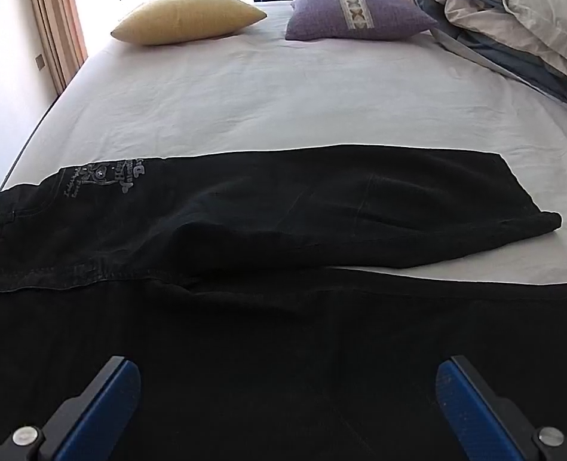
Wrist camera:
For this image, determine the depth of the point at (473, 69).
939 mm
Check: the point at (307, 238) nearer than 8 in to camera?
No
